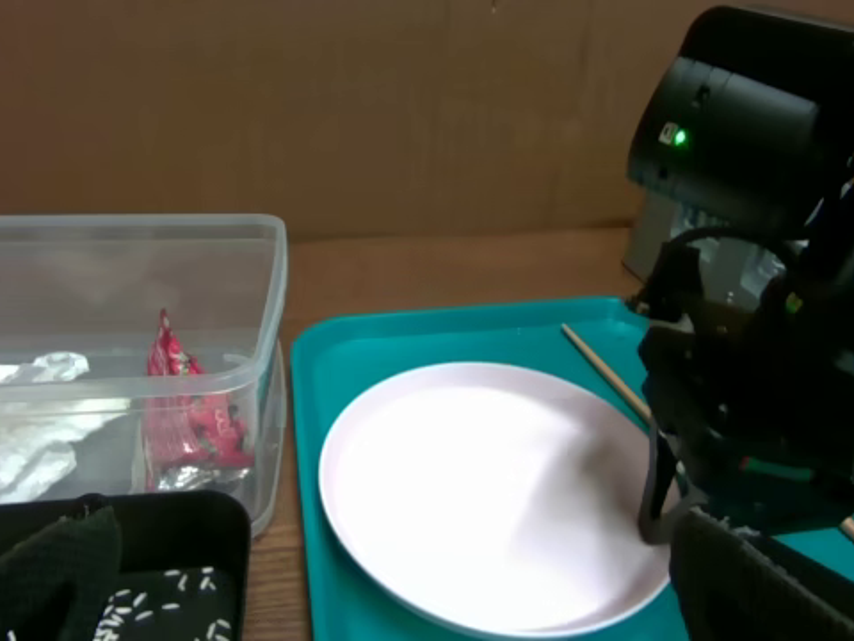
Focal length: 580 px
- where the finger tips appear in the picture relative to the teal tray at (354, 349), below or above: Below.
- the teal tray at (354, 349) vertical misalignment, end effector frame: Down: 5.3 inches.
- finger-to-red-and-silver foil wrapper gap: 6.4 inches.
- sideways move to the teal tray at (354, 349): Left: 1.3 inches.
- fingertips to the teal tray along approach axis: 12.0 inches.
